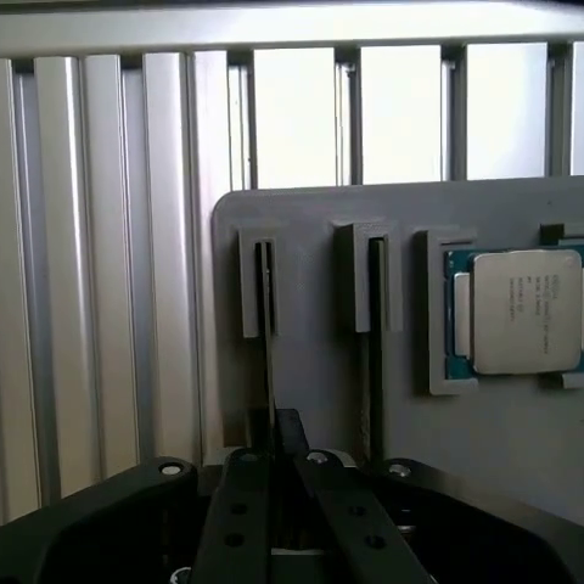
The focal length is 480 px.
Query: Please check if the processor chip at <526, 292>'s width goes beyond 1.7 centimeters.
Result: Yes
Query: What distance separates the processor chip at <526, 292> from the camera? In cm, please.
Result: 15.9 centimeters
